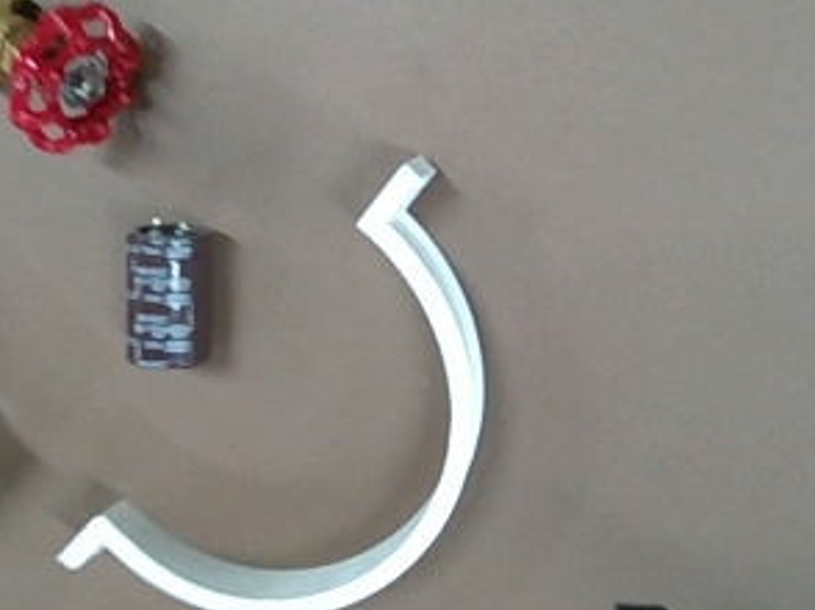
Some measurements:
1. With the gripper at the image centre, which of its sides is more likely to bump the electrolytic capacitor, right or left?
Left.
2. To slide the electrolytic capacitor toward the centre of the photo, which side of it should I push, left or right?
Left.
